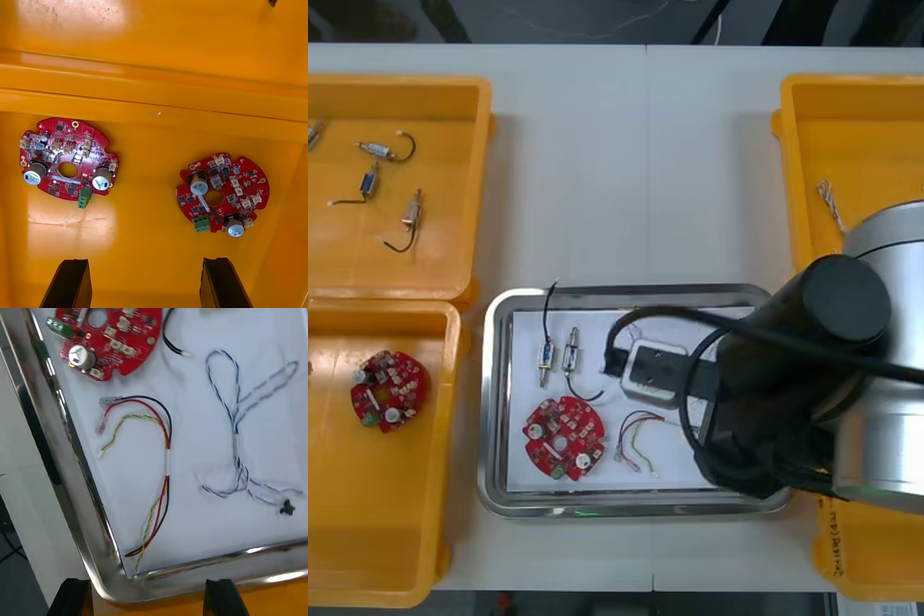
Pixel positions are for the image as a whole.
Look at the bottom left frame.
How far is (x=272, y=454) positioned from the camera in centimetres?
22.4

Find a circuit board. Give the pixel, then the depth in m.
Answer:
(109, 319), 0.198 m

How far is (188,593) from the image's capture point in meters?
0.229

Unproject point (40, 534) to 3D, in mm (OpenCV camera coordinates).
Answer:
(-120, 77, 264)

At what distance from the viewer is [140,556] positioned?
0.256 meters

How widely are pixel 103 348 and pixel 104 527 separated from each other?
16.3 centimetres

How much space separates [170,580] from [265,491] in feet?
0.409

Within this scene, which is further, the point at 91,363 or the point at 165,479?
the point at 165,479

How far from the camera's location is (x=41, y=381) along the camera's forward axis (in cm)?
20.8

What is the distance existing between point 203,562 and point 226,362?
0.610 feet

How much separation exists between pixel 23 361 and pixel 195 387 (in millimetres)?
140

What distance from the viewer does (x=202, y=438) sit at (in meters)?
0.224

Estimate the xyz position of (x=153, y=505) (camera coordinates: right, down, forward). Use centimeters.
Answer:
(0.0, 4.1, 24.2)

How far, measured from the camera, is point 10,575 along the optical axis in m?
0.642

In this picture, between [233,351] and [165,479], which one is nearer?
[233,351]

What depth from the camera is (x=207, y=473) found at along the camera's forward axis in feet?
0.759

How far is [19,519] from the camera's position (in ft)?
0.861

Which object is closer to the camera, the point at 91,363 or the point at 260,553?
the point at 91,363
